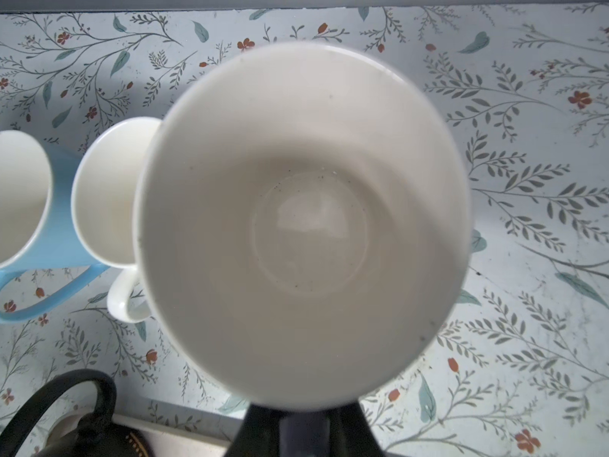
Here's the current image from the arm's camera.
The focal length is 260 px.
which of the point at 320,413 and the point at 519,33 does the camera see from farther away That's the point at 519,33.
